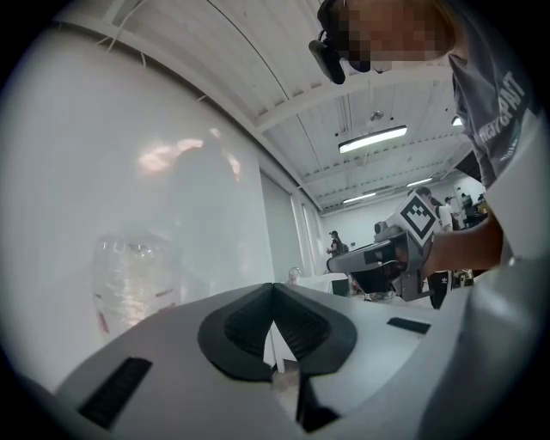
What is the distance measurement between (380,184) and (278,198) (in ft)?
9.476

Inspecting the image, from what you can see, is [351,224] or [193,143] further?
[351,224]

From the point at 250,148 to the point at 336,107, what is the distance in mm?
1189

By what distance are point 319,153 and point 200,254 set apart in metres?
2.209

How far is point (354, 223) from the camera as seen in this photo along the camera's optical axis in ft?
10.981

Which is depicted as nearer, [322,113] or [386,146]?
[322,113]

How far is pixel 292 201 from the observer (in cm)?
266.7

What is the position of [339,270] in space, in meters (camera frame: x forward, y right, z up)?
(0.174, 0.098, -0.078)

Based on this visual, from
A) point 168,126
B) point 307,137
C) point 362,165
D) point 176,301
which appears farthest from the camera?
point 362,165

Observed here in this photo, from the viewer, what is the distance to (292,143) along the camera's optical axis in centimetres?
177.1

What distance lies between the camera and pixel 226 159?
40.91 inches

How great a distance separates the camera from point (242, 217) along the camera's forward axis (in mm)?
1052

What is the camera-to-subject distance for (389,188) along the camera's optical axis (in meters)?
2.761

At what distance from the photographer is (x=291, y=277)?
4.583 feet

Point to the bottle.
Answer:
(128, 284)

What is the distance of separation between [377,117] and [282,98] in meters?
1.336

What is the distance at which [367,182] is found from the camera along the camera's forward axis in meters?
2.841

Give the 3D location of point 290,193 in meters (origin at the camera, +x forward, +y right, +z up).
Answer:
(2.657, 0.351, 0.505)
